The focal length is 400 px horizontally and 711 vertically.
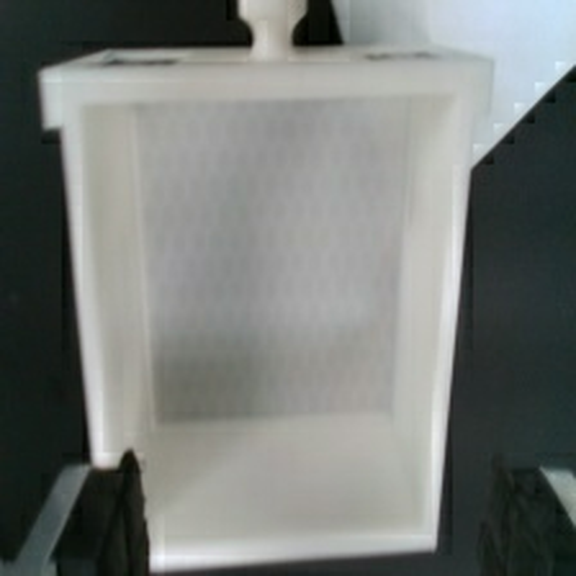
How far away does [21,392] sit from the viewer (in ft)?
0.54

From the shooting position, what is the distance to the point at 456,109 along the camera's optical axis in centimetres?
11.2

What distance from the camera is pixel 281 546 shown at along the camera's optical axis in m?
0.13

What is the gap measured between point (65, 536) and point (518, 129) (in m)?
0.16

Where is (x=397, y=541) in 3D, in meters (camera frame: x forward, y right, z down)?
(0.136, 0.035, 0.048)

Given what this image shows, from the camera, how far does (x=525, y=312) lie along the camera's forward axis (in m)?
0.17

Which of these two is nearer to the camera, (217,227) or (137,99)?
(137,99)

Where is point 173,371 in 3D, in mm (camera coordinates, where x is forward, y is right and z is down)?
(160, -47, 19)

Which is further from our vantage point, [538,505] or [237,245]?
[237,245]

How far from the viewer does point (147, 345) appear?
156 millimetres

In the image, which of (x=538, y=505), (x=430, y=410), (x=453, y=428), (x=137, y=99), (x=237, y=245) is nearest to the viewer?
(x=538, y=505)

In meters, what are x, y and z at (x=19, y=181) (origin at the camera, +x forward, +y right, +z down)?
(0.148, -0.099, -0.021)

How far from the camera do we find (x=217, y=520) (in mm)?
135

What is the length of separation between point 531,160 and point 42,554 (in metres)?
0.17

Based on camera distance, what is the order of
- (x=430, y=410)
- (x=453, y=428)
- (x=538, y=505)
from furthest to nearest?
(x=453, y=428)
(x=430, y=410)
(x=538, y=505)

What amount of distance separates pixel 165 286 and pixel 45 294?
0.05 m

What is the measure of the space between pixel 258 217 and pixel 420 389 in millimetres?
67

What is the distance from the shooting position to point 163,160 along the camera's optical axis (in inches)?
5.67

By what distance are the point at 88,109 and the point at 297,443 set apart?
3.78 inches

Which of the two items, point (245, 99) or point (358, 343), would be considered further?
point (358, 343)

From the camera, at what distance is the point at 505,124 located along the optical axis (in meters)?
0.15

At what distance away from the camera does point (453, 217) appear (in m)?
0.12

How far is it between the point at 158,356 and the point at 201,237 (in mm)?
32
